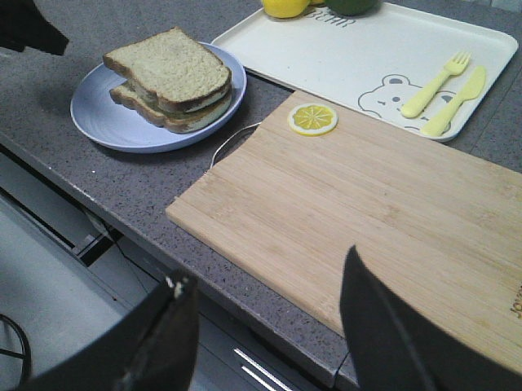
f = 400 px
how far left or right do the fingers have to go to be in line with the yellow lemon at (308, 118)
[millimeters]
53 millimeters right

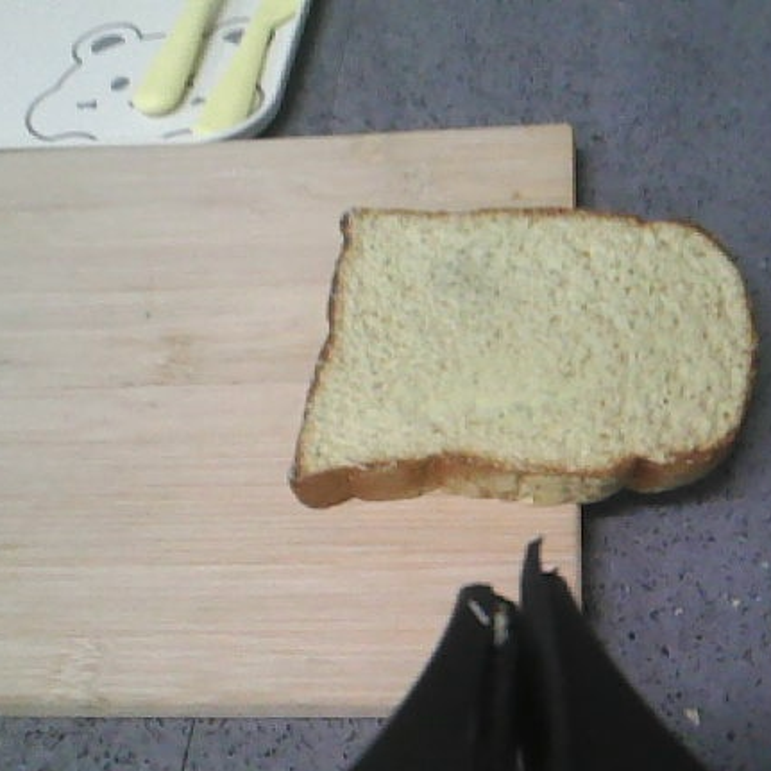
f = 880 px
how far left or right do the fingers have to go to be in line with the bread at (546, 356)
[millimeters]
11 millimeters right

